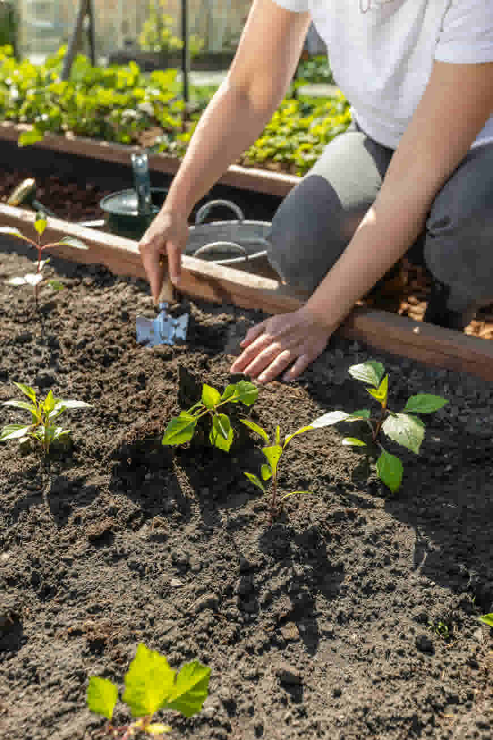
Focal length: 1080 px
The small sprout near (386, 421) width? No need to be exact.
About 15 cm.
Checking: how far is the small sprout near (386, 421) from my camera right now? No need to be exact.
About 151 cm.
